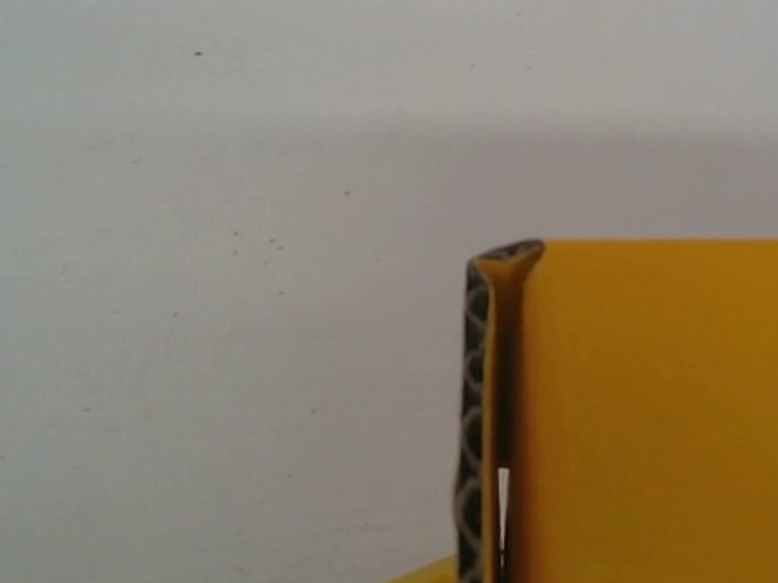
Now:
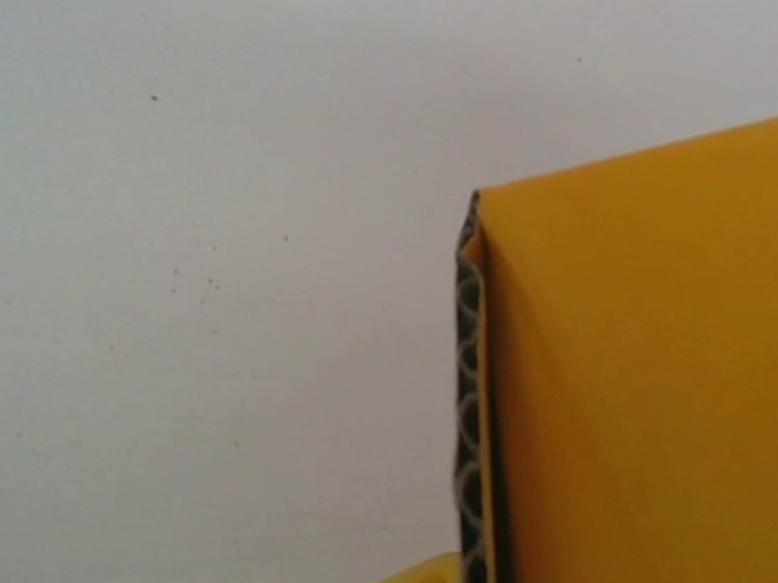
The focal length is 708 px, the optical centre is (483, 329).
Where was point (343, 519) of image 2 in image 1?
[437, 488]
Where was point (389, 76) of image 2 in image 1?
[442, 22]
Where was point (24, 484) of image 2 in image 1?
[99, 466]
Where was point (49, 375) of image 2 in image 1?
[116, 349]
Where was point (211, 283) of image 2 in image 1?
[276, 245]
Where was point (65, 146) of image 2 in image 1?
[112, 109]
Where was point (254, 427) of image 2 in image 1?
[335, 395]
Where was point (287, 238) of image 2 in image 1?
[351, 195]
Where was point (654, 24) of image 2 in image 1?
out of view
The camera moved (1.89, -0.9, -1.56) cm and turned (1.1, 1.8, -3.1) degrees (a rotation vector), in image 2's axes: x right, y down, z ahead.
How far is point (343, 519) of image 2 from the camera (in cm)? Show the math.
Match in image 1: (437, 488)
Lens distortion: small
Corrected for the turn = (437, 488) rotated by (-1.1, -1.8, 3.1) degrees = (405, 499)
Disparity in x = 405 - 343 = 62 px
Pixels from centre = 405 - 483 = -78 px
Depth = (focal length · move right - pixels from centre · move ahead) / disparity = (708 · 1.89 - (-78) · (-1.56)) / 62 = (1338.12 - 121.68) / 62 = 1216.44 / 62 = 19.6 cm
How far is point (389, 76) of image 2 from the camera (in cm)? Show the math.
Match in image 1: (442, 22)
Lens distortion: small
Corrected for the turn = (442, 22) rotated by (-1.1, -1.8, 3.1) degrees = (436, 35)
Disparity in x = 436 - 389 = 47 px
Pixels from centre = 436 - 483 = -47 px
Depth = (focal length · move right - pixels from centre · move ahead) / disparity = (708 · 1.89 - (-47) · (-1.56)) / 47 = (1338.12 - 73.32) / 47 = 1264.8 / 47 = 26.9 cm
